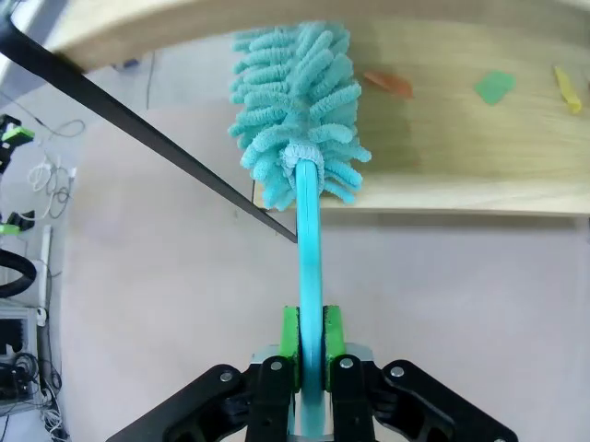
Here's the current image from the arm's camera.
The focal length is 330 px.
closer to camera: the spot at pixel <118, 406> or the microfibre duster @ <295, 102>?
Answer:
microfibre duster @ <295, 102>
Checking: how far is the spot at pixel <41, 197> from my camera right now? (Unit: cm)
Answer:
166.5
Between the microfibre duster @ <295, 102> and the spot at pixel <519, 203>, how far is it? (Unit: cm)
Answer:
17.0
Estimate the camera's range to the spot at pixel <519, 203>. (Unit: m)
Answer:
0.196
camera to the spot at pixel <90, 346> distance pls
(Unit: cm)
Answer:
42.8
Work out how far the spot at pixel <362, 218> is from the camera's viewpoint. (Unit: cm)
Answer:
38.0
